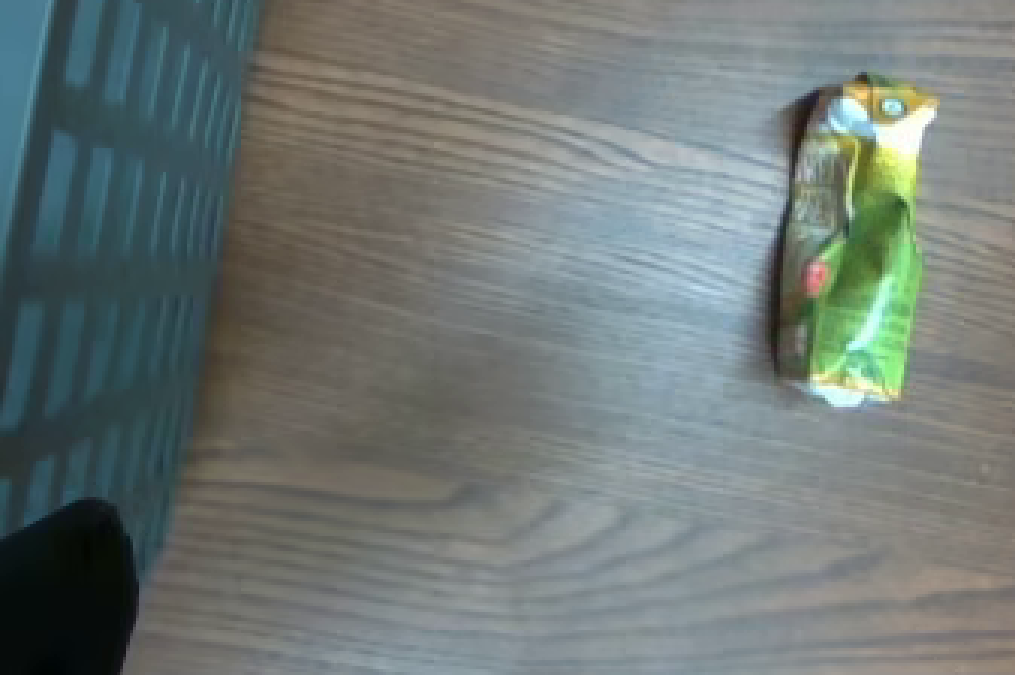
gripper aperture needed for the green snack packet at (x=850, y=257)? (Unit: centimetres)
5.5 centimeters.
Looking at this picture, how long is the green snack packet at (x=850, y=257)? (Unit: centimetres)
13.7 centimeters.
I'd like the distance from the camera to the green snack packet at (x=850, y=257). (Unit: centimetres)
39.3 centimeters.
